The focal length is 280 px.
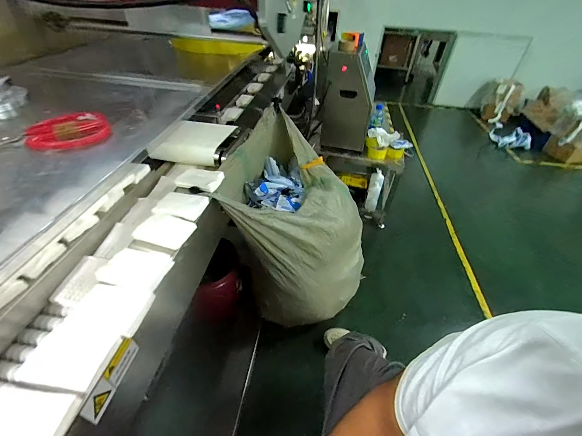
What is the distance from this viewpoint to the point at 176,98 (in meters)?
0.871

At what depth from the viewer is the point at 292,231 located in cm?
86.7

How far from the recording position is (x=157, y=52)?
0.809 meters

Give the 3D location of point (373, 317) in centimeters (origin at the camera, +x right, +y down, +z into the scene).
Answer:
(36.7, 44.3, 125.8)

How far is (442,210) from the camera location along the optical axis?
2.086 meters

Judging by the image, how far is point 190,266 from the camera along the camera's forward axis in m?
1.254

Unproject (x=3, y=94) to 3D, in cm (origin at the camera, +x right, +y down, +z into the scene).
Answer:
(-47.0, -20.2, 46.2)

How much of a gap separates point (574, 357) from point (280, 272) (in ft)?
2.720

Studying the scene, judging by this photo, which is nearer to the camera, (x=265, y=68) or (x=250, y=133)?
(x=250, y=133)

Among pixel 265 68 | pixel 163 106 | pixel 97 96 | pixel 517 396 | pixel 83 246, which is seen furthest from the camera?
pixel 265 68

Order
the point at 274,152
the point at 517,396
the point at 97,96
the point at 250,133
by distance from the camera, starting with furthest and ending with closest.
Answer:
1. the point at 274,152
2. the point at 250,133
3. the point at 97,96
4. the point at 517,396

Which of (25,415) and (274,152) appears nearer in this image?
(25,415)

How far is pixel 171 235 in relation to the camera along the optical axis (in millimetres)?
564

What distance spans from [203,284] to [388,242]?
125.0cm

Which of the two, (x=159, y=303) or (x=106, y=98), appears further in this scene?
(x=159, y=303)

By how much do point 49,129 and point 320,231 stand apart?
71.6 centimetres

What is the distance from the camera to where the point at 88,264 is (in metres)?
0.564

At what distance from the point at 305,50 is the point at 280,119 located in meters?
1.346

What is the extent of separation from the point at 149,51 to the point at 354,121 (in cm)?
109.2

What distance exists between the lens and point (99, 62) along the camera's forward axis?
0.752m

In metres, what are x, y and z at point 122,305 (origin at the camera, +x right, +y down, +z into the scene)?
(-0.266, 0.138, 0.446)

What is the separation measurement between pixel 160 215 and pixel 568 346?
62.0 cm

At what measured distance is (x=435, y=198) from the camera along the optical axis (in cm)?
218.0
